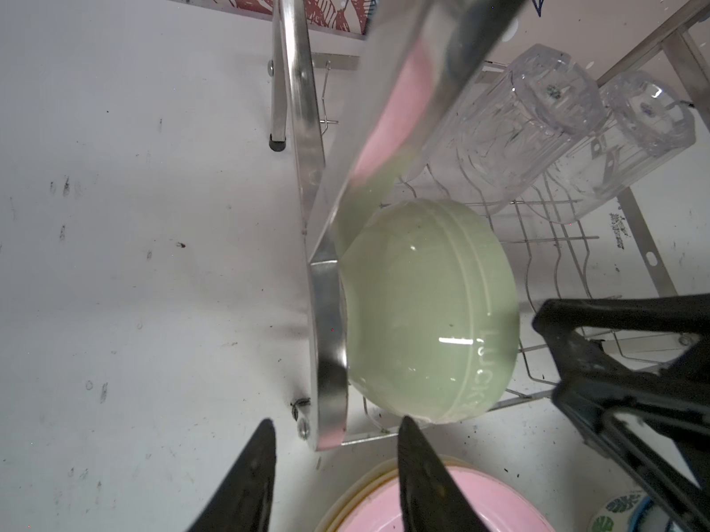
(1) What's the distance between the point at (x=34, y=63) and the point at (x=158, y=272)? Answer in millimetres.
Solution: 215 millimetres
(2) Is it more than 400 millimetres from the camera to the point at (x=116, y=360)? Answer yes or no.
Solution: no
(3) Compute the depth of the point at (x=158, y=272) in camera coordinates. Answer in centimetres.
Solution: 23 centimetres
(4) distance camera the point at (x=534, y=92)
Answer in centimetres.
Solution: 20 centimetres
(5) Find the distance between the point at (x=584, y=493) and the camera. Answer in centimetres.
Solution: 28 centimetres
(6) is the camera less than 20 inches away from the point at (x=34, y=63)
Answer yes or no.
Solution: yes
